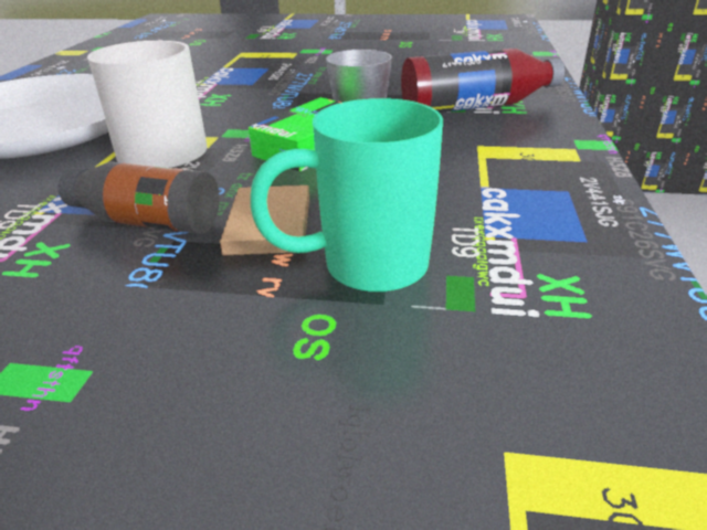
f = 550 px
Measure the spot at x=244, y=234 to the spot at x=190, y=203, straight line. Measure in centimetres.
4
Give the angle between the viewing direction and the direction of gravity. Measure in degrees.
56
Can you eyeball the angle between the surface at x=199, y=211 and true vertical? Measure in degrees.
0
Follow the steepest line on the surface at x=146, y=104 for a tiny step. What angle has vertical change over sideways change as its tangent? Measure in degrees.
90
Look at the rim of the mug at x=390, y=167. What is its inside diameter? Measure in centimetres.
7
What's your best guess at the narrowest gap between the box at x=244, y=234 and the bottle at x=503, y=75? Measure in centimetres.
20
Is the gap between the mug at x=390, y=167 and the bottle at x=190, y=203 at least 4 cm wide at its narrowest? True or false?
True
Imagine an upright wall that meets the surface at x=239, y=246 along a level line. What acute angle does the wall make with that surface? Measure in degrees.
1
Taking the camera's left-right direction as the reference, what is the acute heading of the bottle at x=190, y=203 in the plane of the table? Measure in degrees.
16
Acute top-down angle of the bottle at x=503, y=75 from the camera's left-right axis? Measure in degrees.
13
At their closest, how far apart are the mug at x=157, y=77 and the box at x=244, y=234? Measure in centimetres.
10
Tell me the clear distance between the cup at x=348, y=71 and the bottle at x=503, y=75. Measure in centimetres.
2
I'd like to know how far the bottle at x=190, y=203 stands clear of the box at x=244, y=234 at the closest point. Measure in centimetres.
1
